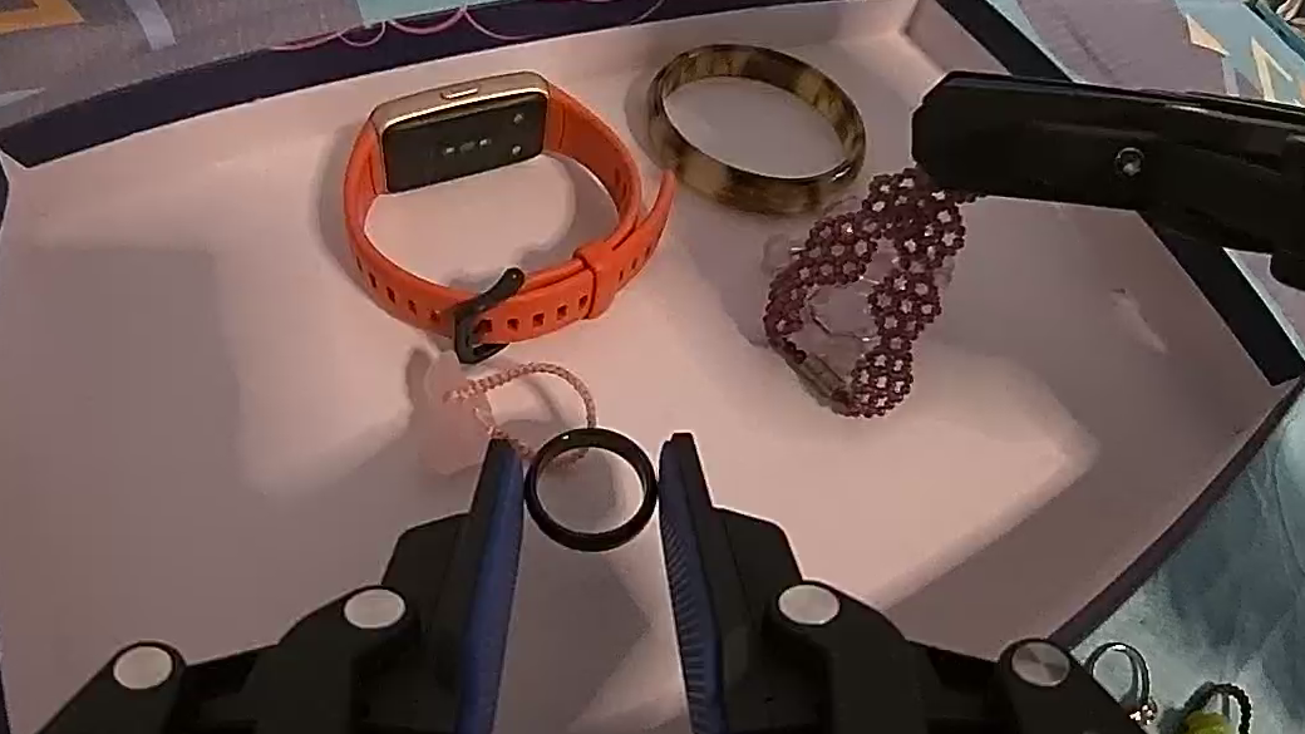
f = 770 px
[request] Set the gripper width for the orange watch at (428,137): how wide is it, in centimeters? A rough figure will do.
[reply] 7 centimetres
